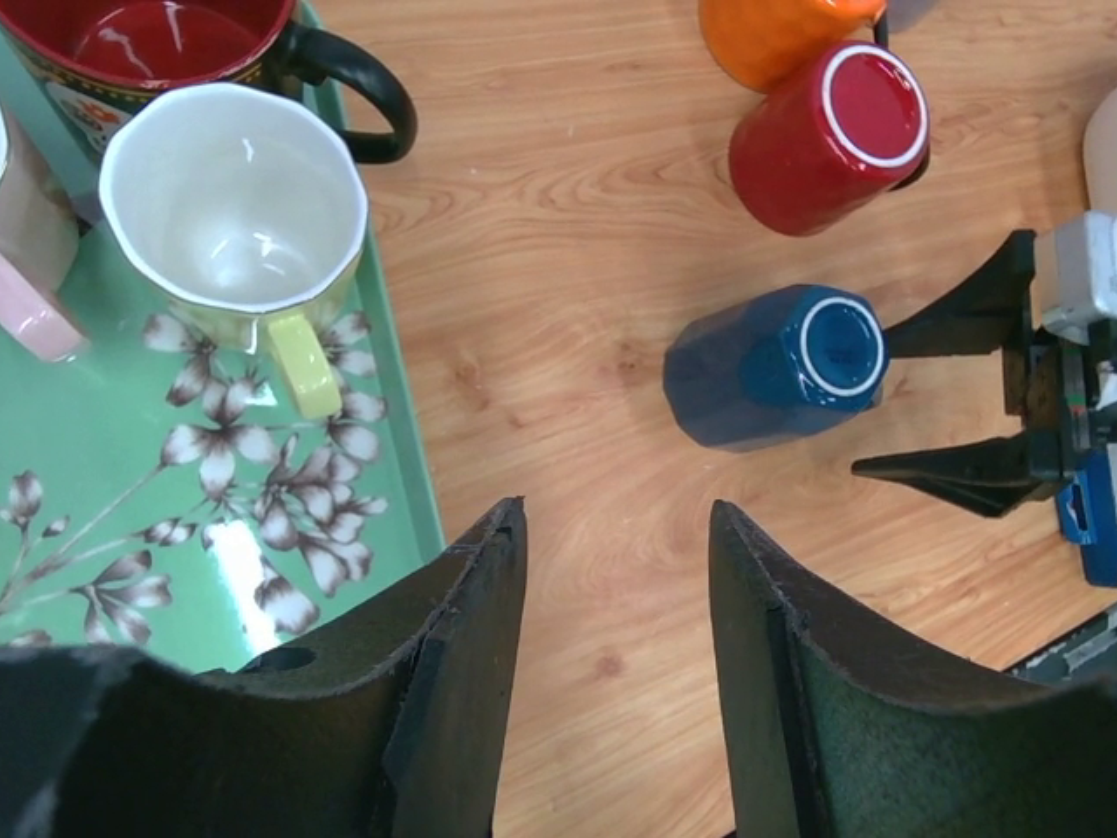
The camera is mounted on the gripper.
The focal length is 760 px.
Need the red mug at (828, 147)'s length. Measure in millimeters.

116 millimeters.

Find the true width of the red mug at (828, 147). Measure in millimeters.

80 millimeters.

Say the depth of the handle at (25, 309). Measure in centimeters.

24.3 centimeters.

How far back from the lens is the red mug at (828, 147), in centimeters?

39.9 centimeters.

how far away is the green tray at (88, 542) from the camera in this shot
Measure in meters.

0.326 meters.

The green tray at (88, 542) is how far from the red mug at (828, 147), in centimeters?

40.2 centimeters.

